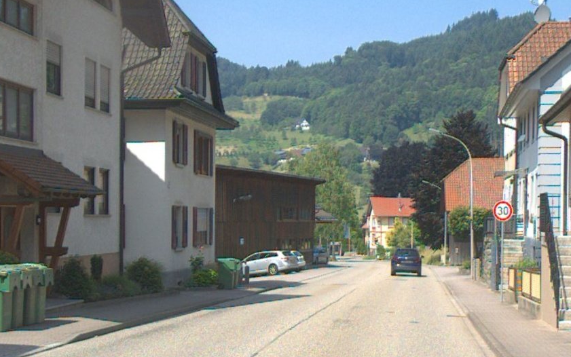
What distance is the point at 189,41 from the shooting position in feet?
137

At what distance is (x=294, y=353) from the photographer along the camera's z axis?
1603 centimetres

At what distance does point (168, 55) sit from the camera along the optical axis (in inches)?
1609

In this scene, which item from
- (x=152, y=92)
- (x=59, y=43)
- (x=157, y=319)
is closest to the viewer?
(x=157, y=319)

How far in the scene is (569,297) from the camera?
20611mm

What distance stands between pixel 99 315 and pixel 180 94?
694 inches

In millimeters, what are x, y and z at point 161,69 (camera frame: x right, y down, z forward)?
(-4517, -3768, 40335)

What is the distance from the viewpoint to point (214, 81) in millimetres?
46852

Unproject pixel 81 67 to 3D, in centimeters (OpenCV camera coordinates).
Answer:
(-546, -282, 2978)

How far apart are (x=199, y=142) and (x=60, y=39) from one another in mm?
17640

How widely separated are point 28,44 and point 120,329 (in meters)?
7.29

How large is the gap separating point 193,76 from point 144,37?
30.3ft

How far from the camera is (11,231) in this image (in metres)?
25.6

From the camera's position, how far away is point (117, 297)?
2893 centimetres

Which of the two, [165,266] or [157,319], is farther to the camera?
[165,266]

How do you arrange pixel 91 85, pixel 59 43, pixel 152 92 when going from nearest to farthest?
pixel 59 43
pixel 91 85
pixel 152 92

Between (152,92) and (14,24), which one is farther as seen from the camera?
(152,92)

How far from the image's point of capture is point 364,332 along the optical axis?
67.3ft

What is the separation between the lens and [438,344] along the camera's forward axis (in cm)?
1863

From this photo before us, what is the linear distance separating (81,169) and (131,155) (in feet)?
31.8

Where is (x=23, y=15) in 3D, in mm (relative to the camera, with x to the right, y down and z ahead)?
(-5891, -3483, 25084)

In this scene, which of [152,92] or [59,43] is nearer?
[59,43]

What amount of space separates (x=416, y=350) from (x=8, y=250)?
960cm
